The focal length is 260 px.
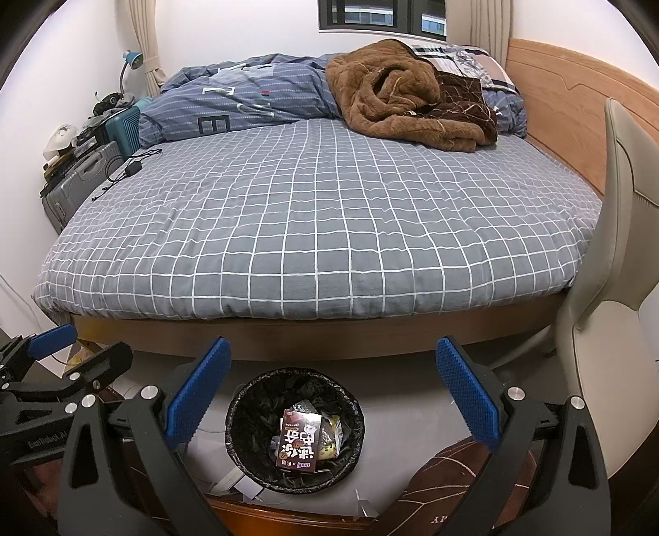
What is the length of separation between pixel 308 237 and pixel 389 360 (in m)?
0.55

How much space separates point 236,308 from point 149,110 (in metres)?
1.20

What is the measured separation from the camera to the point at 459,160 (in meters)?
0.62

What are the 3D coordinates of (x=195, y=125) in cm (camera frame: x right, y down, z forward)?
(-59.2, -62.3, 88.3)

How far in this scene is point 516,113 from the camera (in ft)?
2.76

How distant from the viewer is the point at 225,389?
0.72 metres

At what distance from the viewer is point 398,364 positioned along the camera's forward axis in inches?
29.70

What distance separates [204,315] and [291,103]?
2.993 ft

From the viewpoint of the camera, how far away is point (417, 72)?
69.0cm

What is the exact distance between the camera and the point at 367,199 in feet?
1.58

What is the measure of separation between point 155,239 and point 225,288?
216 millimetres

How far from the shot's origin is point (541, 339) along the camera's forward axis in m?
0.45

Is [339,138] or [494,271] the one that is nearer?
[494,271]

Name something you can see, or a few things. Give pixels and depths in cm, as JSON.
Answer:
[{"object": "black-lined bin", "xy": [247, 397], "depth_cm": 48.8}, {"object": "snack box", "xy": [300, 440], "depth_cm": 48.6}, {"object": "grid-sheeted bed", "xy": [313, 231], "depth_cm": 40.5}]

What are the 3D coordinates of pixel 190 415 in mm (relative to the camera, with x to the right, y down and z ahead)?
(-48, 51, 68)

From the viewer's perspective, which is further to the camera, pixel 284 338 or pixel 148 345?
pixel 148 345

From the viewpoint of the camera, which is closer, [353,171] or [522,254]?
[522,254]

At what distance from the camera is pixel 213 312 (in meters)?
0.36
